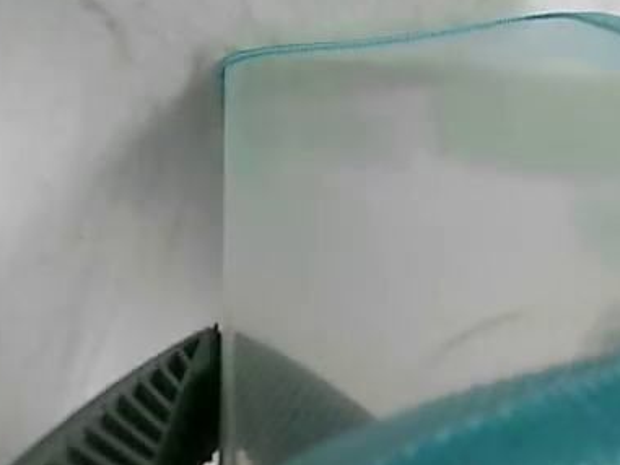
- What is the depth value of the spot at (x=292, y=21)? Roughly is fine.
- The camera is 25 cm from the spot at (x=292, y=21).
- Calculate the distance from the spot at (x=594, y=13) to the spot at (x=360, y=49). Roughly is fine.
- Just about 8 cm.
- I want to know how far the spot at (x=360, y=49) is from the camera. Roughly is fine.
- Around 25 cm.
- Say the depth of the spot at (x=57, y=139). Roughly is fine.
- Somewhere near 25 cm.
